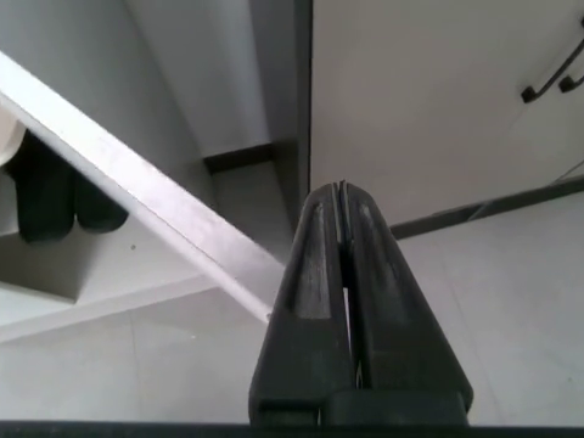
Q1. Tell me how far into the scene the point at (162, 385) sits, measured from the camera. [centimetres] Roughly is fine. Return JSON.
A1. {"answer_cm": 92}

Q2. camera distance: the point at (411, 129) less than the point at (552, 177)? Return JSON.
A2. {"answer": true}

Q3. The point at (529, 286) — depth, in centimetres? Roughly is fine. Return JSON.
A3. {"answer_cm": 95}

Q4. does the point at (73, 251) exceed 60 centimetres in distance from the camera
Return JSON.
A4. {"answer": true}

